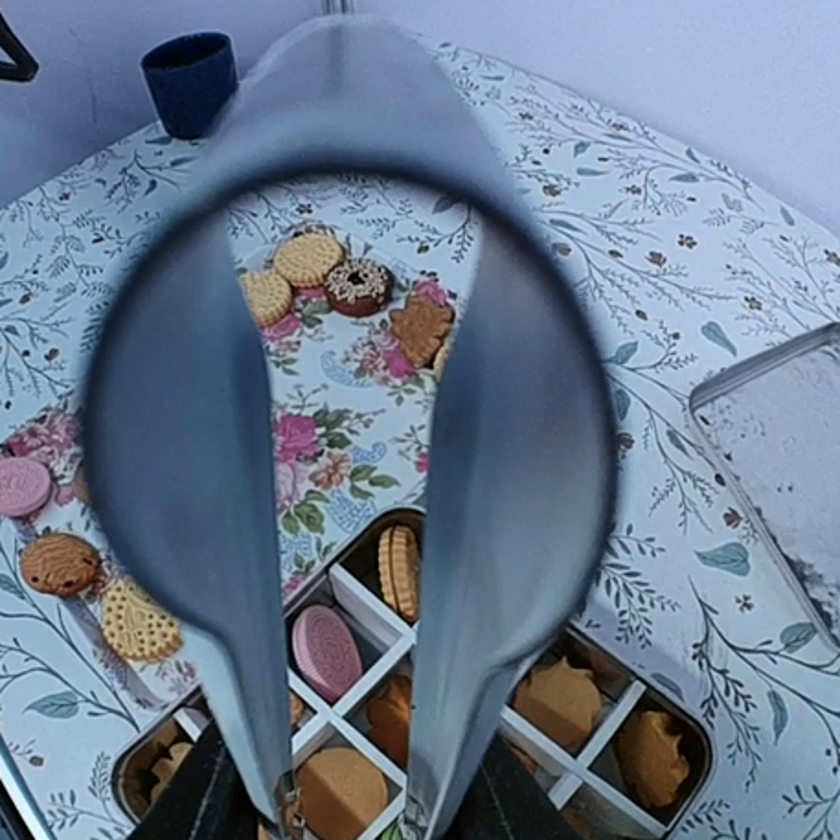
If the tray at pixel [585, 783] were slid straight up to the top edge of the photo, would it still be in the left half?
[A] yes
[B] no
[B]
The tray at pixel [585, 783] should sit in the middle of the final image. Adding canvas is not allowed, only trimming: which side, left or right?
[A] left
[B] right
[A]
